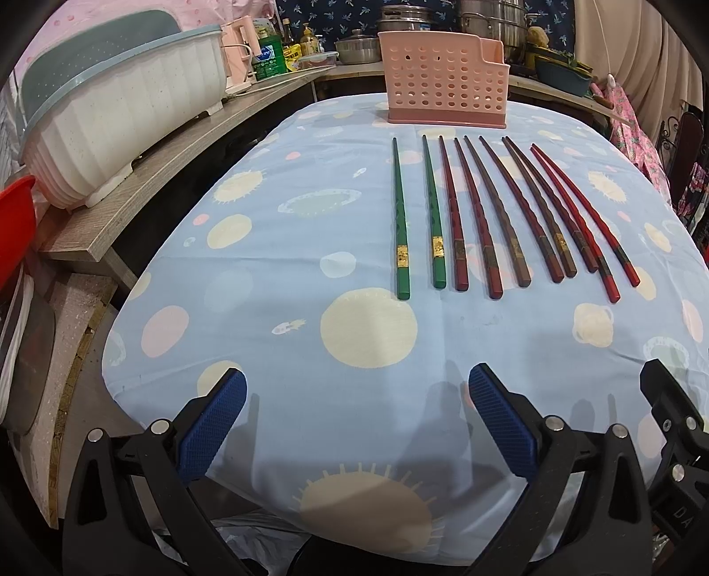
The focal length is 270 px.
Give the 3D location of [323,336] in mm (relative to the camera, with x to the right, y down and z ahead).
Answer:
(-18, 28, 149)

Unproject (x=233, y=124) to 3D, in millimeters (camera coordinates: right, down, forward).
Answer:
(-181, -241, 323)

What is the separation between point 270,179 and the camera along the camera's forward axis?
0.913ft

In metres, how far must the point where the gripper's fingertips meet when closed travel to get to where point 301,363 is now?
0.03

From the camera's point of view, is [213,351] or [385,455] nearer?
[385,455]

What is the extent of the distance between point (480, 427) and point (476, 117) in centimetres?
39.5

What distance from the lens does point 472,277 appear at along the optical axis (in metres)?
0.16

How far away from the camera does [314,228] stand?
0.21 meters

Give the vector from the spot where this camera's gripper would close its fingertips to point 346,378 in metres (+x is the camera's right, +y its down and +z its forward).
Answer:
(-0.004, 0.011, 0.002)

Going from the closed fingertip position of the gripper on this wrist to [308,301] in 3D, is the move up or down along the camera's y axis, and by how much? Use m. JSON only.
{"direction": "up", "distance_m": 0.026}

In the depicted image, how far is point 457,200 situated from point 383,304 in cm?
12.0

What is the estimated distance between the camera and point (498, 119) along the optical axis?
1.018 feet

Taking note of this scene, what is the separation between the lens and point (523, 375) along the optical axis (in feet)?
0.38

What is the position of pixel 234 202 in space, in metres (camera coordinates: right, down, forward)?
(-0.129, -0.091, 0.261)

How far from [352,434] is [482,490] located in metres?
0.07

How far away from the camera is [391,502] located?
9.1 cm

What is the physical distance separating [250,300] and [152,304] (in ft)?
0.34

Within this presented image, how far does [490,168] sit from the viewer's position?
0.782 feet

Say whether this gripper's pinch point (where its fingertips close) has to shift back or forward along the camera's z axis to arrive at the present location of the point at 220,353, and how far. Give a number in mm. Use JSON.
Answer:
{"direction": "forward", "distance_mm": 19}

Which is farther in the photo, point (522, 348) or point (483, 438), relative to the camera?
point (522, 348)

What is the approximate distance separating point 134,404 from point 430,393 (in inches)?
7.54

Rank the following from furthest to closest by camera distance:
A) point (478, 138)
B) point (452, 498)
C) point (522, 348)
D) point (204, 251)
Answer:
point (478, 138) → point (204, 251) → point (522, 348) → point (452, 498)

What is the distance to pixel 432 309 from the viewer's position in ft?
0.49

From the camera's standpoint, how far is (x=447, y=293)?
0.16 meters

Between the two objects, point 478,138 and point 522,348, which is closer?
point 522,348

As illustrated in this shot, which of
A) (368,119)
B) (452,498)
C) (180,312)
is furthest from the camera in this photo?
(368,119)
